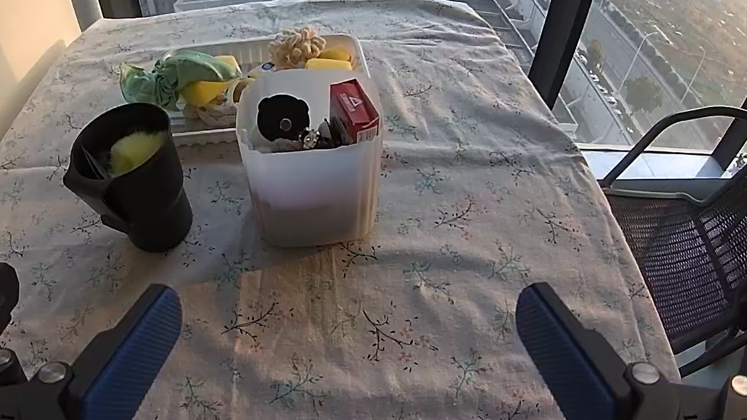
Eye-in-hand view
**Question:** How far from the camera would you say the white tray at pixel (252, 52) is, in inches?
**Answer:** 21.6 in

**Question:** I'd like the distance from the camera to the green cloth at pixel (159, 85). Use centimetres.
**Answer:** 41.0 cm

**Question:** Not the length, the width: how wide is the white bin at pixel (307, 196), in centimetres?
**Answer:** 9.8 cm

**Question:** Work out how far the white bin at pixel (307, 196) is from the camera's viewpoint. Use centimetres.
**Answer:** 29.9 cm

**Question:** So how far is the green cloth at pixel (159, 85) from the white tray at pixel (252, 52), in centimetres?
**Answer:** 17.3 cm

